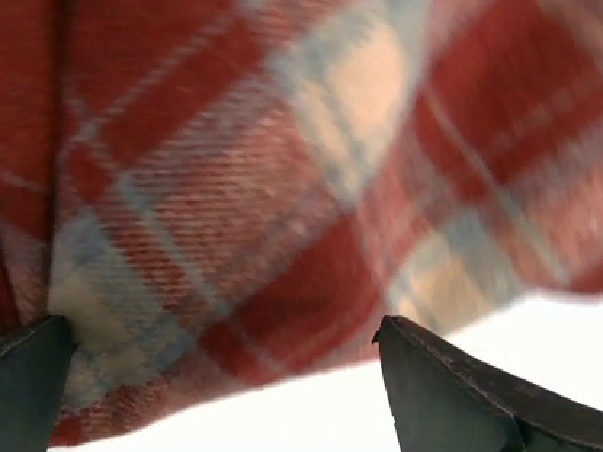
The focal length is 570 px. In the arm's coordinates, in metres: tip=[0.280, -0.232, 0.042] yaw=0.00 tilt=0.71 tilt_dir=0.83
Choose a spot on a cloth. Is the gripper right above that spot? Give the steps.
Cloth: pixel (220, 137)
Where the gripper would land: (222, 327)
Error right in the image ~ -0.007 m
Error up in the image ~ 0.052 m
Image right, in the arm's axes = (cos(yaw), sin(yaw)) = (cos(0.00), sin(0.00)) = (1.000, 0.000)
Image up, in the arm's axes = (-sin(yaw), cos(yaw)) = (0.000, 1.000)
Move = error right * image right + error up * image up = -0.007 * (1.000, 0.000) + 0.052 * (0.000, 1.000) = (-0.007, 0.052) m
Goal = tip + move = (0.280, -0.232) + (-0.007, 0.052) = (0.273, -0.180) m
Distance to move = sqrt((-0.007)**2 + 0.052**2) = 0.052 m
Lined up (within 0.02 m)? 0.052 >= 0.02, so no
